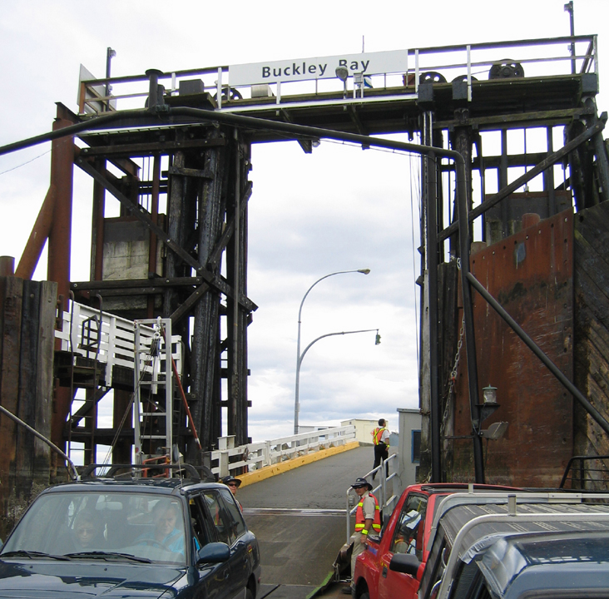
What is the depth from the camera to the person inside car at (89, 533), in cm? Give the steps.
Edge pixels: (84, 510), (84, 551)
Physical span parallel to the image plane ≈ 32.1 cm
Span in the image = 551 − 510 = 41 px
Focal length ≈ 760 px
Depth = focal length × physical span ÷ span in the image = 760 × 32.1 ÷ 41 = 595.0 cm
